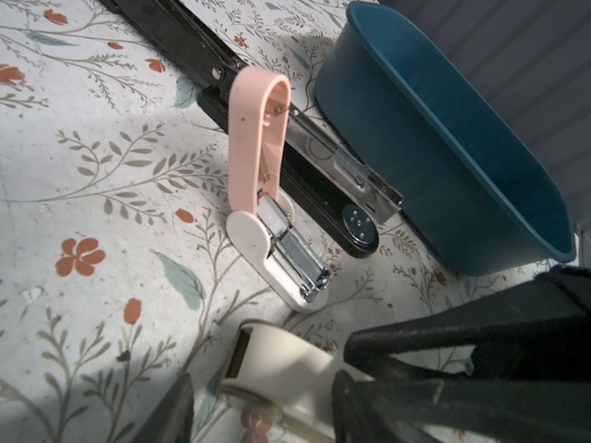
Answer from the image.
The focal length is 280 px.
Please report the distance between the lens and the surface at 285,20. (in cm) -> 32
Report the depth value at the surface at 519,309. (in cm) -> 11
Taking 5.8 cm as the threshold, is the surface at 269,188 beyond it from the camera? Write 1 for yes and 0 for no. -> 1
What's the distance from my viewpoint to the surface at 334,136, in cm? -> 26
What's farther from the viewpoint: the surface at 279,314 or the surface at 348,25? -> surface at 348,25
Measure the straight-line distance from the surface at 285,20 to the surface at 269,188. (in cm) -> 26
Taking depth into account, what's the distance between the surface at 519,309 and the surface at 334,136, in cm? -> 18
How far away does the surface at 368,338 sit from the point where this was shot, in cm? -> 12
